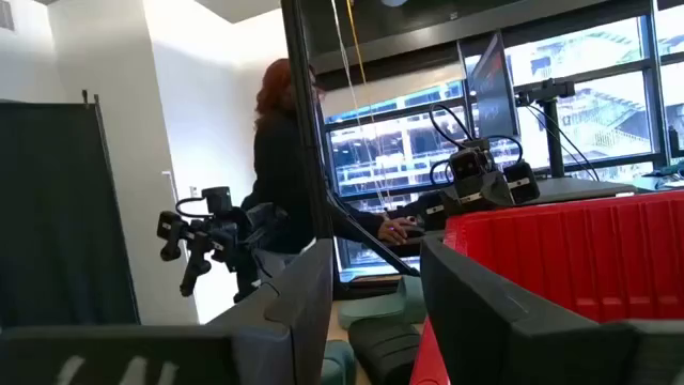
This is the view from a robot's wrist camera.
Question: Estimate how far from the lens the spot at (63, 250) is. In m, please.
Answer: 1.86

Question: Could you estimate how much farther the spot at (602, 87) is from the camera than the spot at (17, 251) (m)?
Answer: 0.92

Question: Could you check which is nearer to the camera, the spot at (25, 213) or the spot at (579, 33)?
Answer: spot at (25, 213)

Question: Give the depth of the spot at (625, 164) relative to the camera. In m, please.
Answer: 2.64

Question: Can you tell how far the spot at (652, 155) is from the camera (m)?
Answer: 2.58

